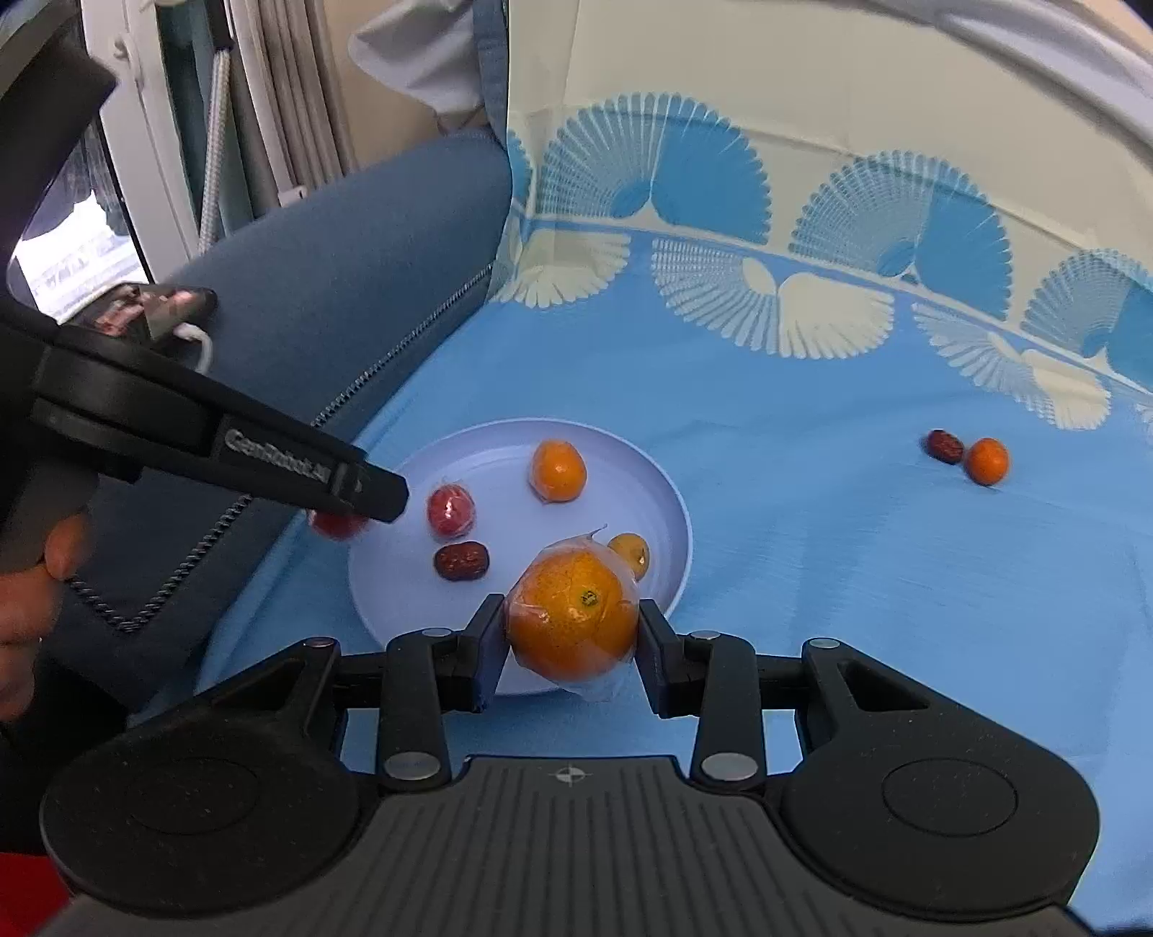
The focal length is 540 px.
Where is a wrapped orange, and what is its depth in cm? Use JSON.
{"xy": [570, 623], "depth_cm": 11.8}
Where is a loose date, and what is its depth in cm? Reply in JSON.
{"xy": [945, 446], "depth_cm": 34.5}
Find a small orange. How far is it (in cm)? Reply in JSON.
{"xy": [988, 459], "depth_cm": 31.9}
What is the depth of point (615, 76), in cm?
47.1
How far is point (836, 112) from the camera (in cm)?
42.0
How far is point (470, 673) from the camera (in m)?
0.09
